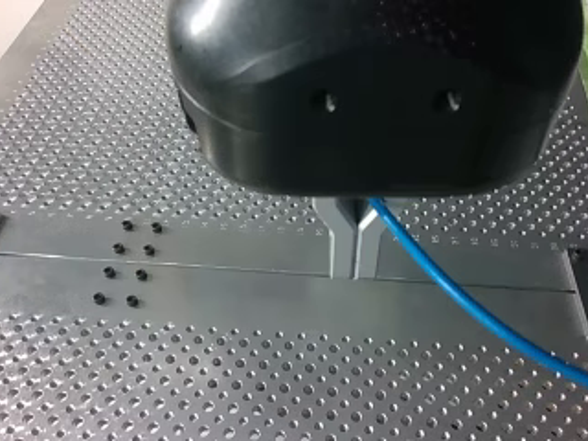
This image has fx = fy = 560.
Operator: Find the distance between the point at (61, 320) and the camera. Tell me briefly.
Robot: It's roughly 508 mm from the lens.
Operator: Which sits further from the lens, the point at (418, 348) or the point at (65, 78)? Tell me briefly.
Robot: The more distant is the point at (65, 78).
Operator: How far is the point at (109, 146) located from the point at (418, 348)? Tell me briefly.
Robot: Roughly 423 mm.
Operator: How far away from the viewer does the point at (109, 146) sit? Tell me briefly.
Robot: That's 668 mm.
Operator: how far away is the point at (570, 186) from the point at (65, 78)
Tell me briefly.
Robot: My estimate is 646 mm.
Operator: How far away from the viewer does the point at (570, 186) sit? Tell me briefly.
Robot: Around 620 mm.
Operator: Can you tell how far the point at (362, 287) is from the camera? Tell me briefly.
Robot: About 530 mm.
